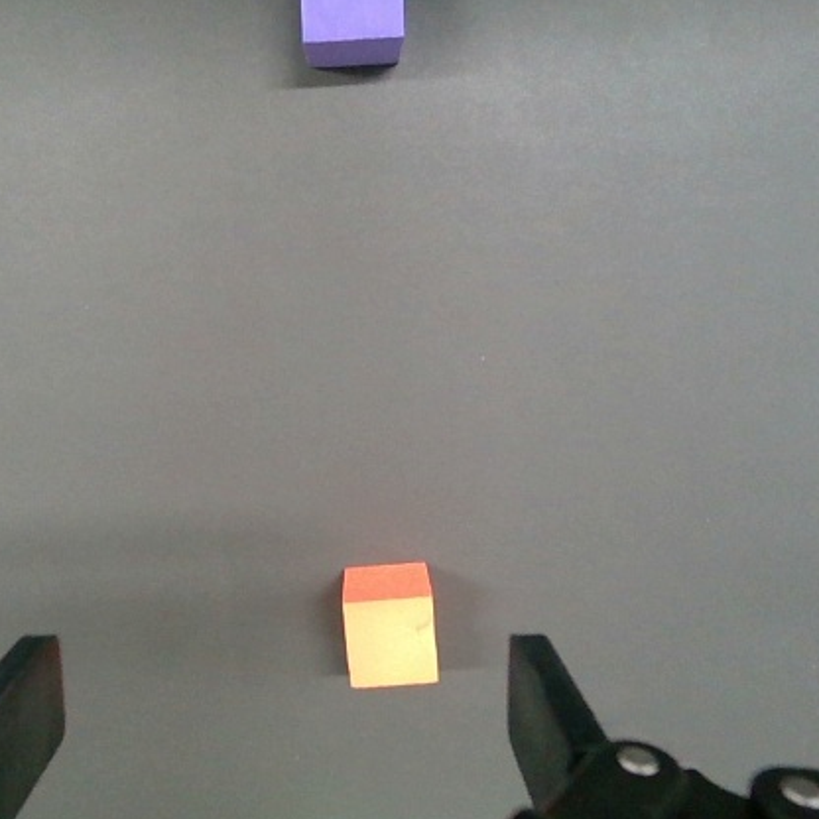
Q: Would the orange block make it through a 0.08 m-wide passage? Yes or no?
A: Yes
